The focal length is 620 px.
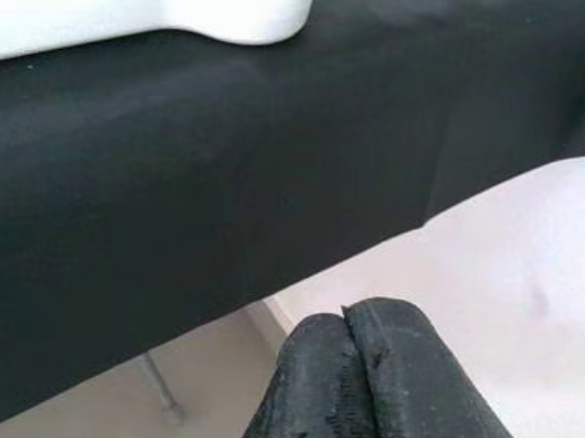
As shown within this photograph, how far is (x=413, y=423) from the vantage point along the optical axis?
0.062 metres

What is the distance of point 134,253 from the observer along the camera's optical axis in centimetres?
24.8

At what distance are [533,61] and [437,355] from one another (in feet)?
0.977

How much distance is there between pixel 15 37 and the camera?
0.213 m

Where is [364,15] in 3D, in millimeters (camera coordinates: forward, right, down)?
(279, 32, -89)

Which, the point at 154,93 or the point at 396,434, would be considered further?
the point at 154,93

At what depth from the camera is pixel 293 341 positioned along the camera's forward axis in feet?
0.273

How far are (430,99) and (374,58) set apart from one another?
4.5 centimetres

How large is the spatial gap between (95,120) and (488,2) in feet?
0.659

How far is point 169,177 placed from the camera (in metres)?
0.236

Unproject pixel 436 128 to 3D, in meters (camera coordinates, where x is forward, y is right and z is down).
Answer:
(0.317, 0.073, -0.046)

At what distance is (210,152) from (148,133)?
0.086ft

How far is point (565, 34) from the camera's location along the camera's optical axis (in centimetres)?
33.6

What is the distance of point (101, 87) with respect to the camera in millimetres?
223

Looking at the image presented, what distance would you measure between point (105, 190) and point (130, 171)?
1.1cm

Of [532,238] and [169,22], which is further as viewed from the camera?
[532,238]

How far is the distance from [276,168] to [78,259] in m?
0.088

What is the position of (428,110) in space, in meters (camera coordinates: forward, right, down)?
(0.305, 0.067, -0.053)

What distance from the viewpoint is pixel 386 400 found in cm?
6.7

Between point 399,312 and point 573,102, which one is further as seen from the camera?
point 573,102

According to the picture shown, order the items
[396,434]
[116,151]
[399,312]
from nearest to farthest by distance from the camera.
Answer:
[396,434] → [399,312] → [116,151]

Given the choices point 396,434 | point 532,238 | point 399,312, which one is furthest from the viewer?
point 532,238

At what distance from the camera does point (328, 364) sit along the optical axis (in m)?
0.073
